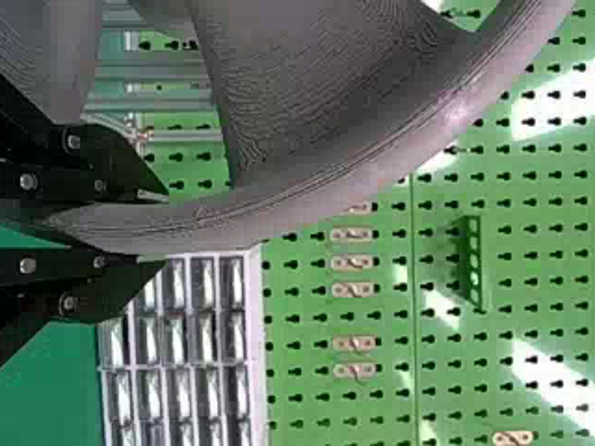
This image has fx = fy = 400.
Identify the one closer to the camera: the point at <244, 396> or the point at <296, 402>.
The point at <244, 396>
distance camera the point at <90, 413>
571mm
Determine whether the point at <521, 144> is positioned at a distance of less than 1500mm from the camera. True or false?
True
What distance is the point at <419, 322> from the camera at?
727mm
